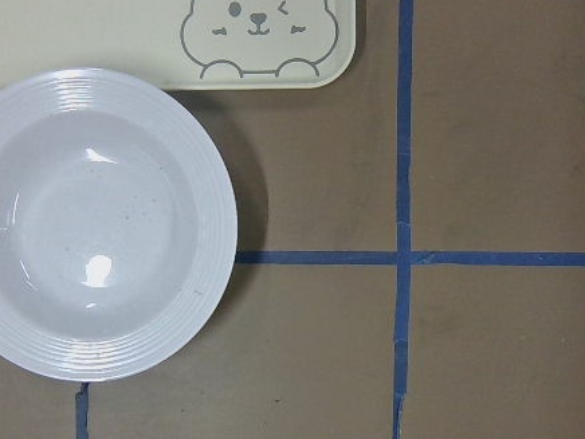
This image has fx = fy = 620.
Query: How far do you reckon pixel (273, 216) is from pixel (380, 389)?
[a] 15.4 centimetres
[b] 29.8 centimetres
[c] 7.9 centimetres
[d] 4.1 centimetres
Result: a
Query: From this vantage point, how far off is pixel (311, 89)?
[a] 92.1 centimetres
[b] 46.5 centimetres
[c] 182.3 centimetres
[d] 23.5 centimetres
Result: b
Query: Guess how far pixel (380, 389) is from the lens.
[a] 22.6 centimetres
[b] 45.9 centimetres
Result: b
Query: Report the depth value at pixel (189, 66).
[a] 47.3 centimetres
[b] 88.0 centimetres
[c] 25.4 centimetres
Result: a
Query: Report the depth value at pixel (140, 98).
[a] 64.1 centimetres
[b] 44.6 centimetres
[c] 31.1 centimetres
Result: b
